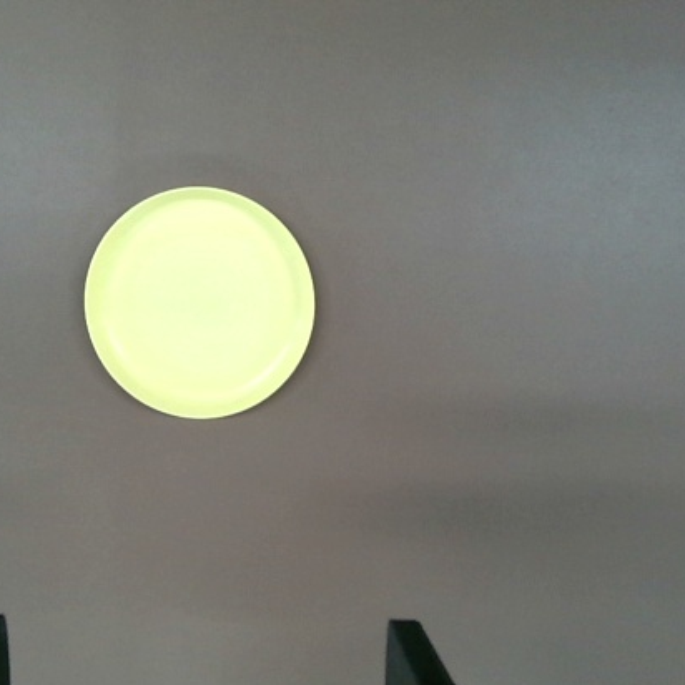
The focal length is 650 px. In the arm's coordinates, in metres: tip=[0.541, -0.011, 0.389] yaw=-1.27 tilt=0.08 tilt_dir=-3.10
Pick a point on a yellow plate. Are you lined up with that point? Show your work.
Yellow plate: at (200, 306)
Spot straight below the gripper: (238, 383)
Gap right in the picture ≈ -0.030 m
Gap up in the picture ≈ 0.065 m
Picture right, in the arm's axes = (cos(yaw), sin(yaw)) = (cos(-1.27), sin(-1.27)) = (0.296, -0.955)
Picture up, in the arm's axes = (-sin(yaw), cos(yaw)) = (0.955, 0.296)
Move = gap right · picture right + gap up · picture up = -0.030 · (0.296, -0.955) + 0.065 · (0.955, 0.296) = (0.053, 0.048) m
Target = tip + move = (0.541, -0.011) + (0.053, 0.048) = (0.594, 0.037) m
Length of the move = √(0.053² + 0.048²) = 0.072 m
Lined up (within 0.02 m)? 0.072 ≥ 0.02, so no
